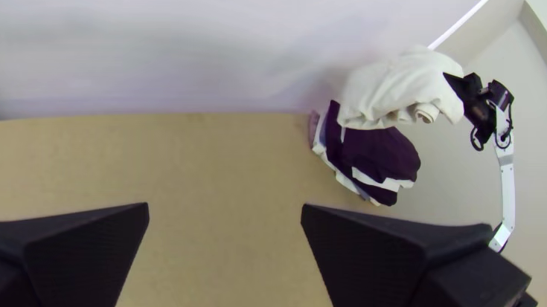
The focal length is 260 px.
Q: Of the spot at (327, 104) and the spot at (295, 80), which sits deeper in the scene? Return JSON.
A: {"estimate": "spot at (327, 104)"}
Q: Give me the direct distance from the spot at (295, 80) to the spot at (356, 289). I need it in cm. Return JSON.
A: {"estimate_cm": 71.9}
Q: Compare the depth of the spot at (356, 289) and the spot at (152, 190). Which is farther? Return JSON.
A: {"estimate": "spot at (152, 190)"}
